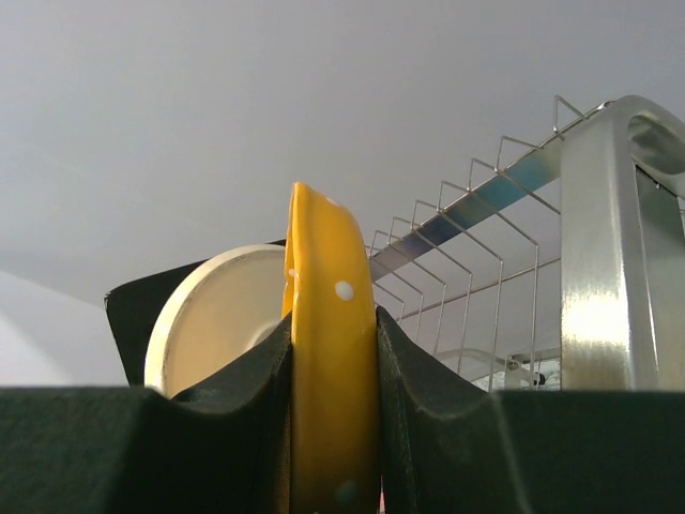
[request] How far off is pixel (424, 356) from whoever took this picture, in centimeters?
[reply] 9.8 centimeters
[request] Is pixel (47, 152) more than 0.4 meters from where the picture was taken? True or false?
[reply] True
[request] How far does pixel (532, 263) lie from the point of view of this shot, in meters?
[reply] 0.545 meters
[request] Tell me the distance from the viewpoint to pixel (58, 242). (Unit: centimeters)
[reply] 70.7 centimeters
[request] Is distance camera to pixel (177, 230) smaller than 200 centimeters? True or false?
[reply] True
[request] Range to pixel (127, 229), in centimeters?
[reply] 64.7 centimeters
